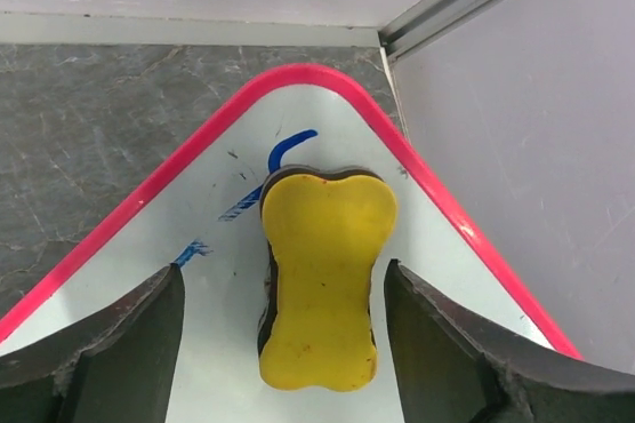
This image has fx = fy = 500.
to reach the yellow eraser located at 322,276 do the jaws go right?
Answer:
yes
